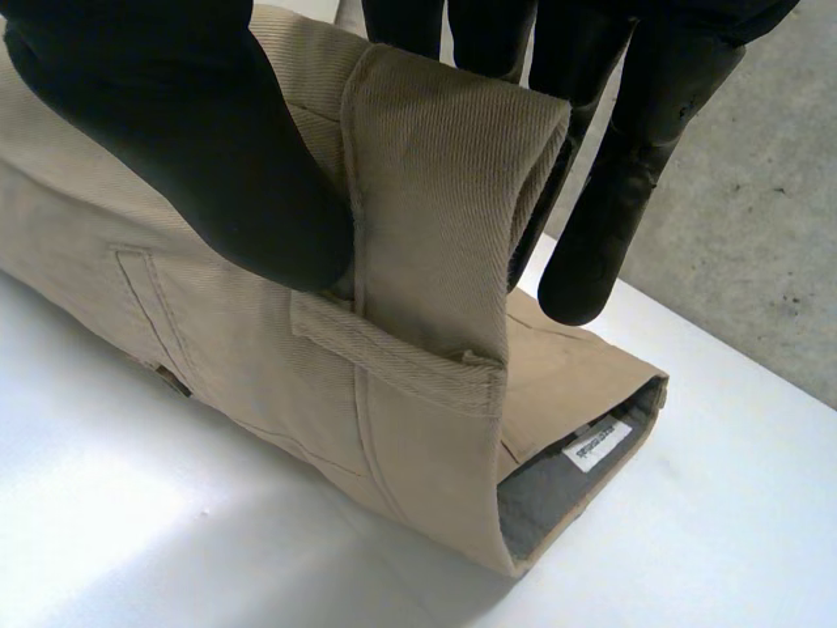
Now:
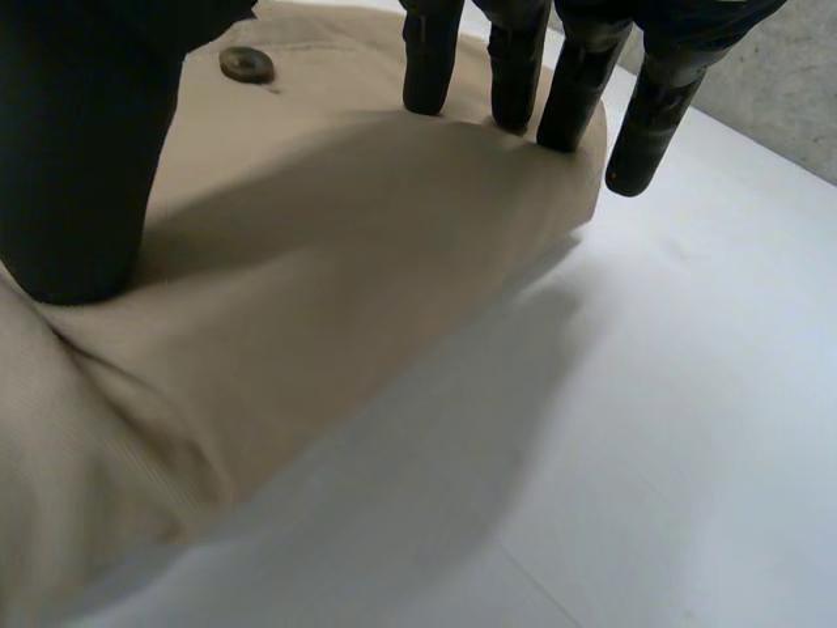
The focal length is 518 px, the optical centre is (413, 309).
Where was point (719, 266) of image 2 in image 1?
[700, 471]
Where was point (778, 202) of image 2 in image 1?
[738, 399]
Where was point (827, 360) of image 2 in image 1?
[801, 565]
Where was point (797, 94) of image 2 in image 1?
[739, 300]
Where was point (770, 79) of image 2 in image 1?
[717, 285]
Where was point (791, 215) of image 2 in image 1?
[750, 412]
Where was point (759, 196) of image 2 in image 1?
[722, 395]
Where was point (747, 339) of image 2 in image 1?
[733, 546]
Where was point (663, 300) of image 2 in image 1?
[660, 510]
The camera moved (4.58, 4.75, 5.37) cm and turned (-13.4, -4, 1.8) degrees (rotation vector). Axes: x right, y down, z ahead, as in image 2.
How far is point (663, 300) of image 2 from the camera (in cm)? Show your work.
Match in image 1: (660, 510)
Lens distortion: small
Without the rotation = (660, 510) rotated by (13.4, 4, -1.8) degrees = (694, 377)
Parallax in y = 377 - 300 = 77 px
Pixels from centre = 377 - 309 = 68 px
Depth = (focal length * move down - pixels from centre * move ahead) / parallax = (518 * 4.75 - 68 * 5.37) / 77 = (2460.5 - 365.16) / 77 = 2095.34 / 77 = 27.2 cm
